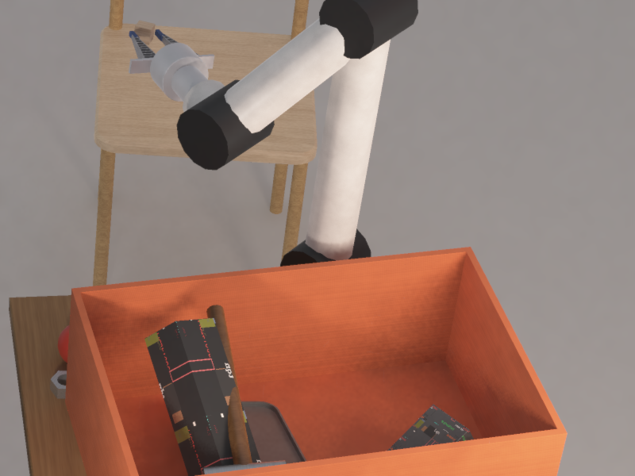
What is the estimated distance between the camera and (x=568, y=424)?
4.775 metres

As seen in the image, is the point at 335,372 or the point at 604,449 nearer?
the point at 335,372

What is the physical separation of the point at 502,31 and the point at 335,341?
2490 mm

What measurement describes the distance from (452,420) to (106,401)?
1.641 feet

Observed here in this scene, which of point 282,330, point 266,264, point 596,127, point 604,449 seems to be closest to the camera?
point 282,330

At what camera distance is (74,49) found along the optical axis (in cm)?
560.3

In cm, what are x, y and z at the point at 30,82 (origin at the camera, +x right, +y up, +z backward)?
(-66.9, 36.4, -548.3)

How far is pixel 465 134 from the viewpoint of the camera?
5.510m

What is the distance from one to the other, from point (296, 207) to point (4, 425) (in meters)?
0.721

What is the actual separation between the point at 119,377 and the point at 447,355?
51.4 cm

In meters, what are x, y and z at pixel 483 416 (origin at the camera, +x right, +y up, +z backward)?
(0.245, -0.264, -3.463)

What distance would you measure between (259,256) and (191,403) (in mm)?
1910

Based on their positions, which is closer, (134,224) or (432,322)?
(432,322)

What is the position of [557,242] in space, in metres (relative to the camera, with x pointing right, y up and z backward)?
(0.534, -0.010, -5.232)

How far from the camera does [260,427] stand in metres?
3.418

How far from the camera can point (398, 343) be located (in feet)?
11.644

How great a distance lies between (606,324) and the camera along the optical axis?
503.2 cm

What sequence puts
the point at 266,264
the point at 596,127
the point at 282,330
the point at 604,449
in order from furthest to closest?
the point at 596,127 → the point at 266,264 → the point at 604,449 → the point at 282,330

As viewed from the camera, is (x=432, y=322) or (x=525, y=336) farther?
(x=525, y=336)

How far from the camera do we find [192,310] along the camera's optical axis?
338.5cm

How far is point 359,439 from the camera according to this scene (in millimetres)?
3445

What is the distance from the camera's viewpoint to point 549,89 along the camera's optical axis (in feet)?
18.674

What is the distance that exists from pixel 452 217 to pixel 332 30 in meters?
2.066
